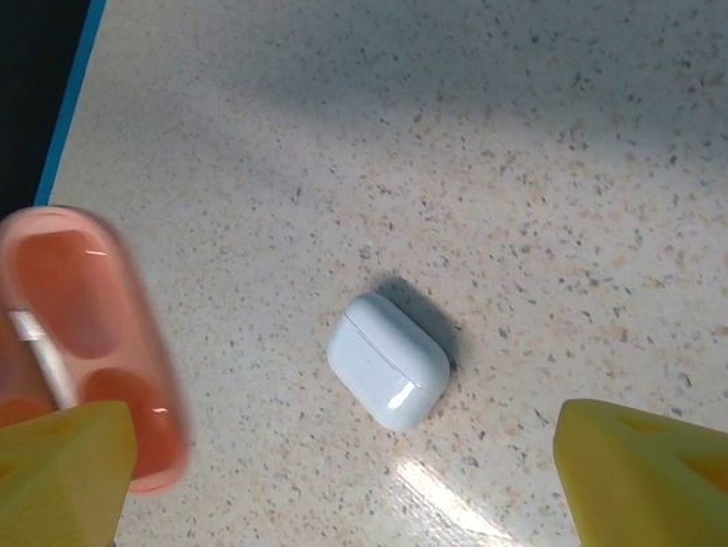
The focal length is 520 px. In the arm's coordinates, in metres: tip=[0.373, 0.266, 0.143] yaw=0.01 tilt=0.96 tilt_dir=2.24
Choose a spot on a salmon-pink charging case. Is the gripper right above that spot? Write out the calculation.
Salmon-pink charging case: at (56, 263)
Going straight down, the gripper lands at: (579, 391)
Offset right in the picture ~ -0.063 m
Offset up in the picture ~ 0.034 m
Picture right, in the arm's axes = (cos(yaw), sin(yaw)) = (cos(0.01), sin(0.01)) = (1.000, 0.010)
Picture up, in the arm's axes = (-sin(yaw), cos(yaw)) = (-0.010, 1.000)
Move = offset right * picture right + offset up * picture up = -0.063 * (1.000, 0.010) + 0.034 * (-0.010, 1.000) = (-0.063, 0.033) m
Target = tip + move = (0.373, 0.266) + (-0.063, 0.033) = (0.310, 0.299) m
Length of the move = sqrt((-0.063)**2 + 0.033**2) = 0.071 m
Lined up (within 0.02 m)? 0.071 >= 0.02, so no
